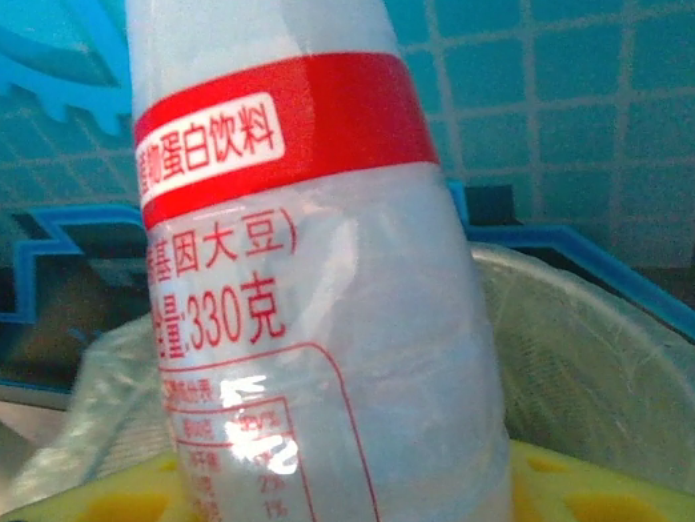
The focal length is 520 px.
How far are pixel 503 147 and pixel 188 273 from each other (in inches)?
8.66

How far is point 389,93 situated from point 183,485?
0.059 m

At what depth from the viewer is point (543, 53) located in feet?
0.710

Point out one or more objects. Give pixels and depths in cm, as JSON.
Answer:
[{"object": "bag-lined bin", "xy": [622, 361], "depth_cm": 20.5}]

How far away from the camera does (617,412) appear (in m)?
0.227

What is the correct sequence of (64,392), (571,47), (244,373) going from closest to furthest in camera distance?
(244,373) → (571,47) → (64,392)

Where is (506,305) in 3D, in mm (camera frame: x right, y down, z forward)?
(80, 22, 259)

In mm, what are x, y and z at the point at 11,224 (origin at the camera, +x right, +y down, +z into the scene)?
(-278, -30, 433)

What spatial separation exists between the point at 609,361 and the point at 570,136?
103 mm

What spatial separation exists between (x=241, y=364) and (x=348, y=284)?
15mm

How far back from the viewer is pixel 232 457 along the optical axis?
2.40 inches

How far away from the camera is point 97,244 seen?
0.419m

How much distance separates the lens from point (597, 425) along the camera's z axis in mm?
252

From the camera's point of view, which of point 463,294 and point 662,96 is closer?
point 463,294

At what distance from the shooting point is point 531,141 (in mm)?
247

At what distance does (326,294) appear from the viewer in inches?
2.40

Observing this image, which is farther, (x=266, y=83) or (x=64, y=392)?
(x=64, y=392)

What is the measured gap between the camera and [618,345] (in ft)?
0.673
